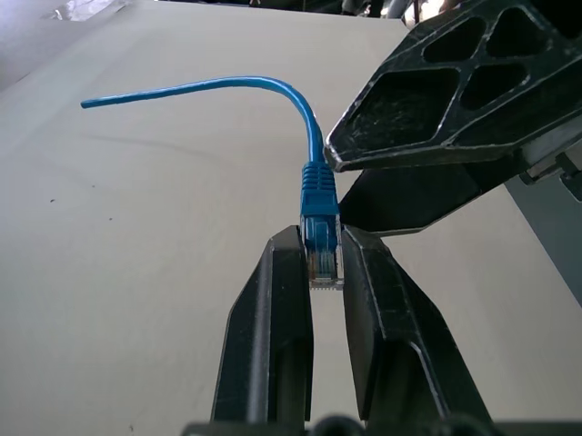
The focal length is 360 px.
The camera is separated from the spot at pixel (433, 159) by 0.069 m.
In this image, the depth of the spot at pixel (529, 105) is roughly 0.062 m.
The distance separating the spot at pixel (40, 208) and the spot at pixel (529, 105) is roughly 0.232 m.
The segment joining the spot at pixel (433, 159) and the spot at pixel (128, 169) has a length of 0.214 m.
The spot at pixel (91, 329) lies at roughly 0.152 m from the camera.
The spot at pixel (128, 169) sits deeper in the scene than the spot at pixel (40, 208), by 0.032 m.
